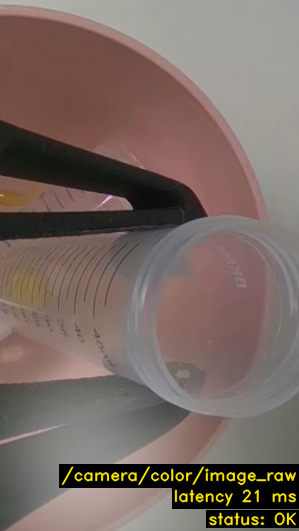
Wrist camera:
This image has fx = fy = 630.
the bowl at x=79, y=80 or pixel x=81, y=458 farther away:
the bowl at x=79, y=80
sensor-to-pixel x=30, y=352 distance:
24 cm
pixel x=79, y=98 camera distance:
20 cm
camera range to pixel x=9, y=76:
19 cm
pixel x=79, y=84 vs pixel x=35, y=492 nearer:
pixel x=35, y=492
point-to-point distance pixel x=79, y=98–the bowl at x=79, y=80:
1 cm
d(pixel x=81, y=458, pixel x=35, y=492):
1 cm
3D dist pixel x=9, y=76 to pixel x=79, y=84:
2 cm
